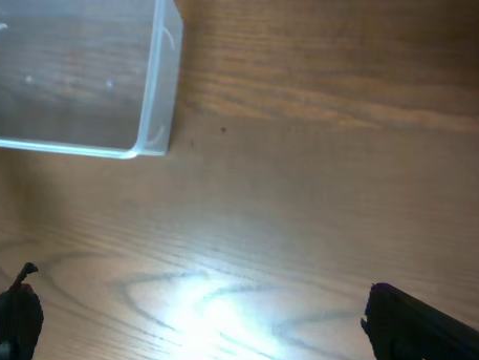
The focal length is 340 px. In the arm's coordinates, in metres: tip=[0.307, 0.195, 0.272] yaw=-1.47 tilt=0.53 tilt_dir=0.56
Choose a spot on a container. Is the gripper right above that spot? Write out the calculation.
Container: pixel (41, 75)
Spot straight below the gripper: (266, 229)
Offset right in the image ≈ -0.288 m
Offset up in the image ≈ 0.192 m
Image right, in the arm's axes = (cos(yaw), sin(yaw)) = (cos(-1.47), sin(-1.47)) = (0.101, -0.995)
Image up, in the arm's axes = (-sin(yaw), cos(yaw)) = (0.995, 0.101)
Move = offset right × image right + offset up × image up = -0.288 × (0.101, -0.995) + 0.192 × (0.995, 0.101) = (0.162, 0.306) m
Target = tip + move = (0.307, 0.195) + (0.162, 0.306) = (0.469, 0.501) m
Distance to move = √(0.162² + 0.306²) = 0.346 m
Lined up (within 0.02 m)? 0.346 ≥ 0.02, so no
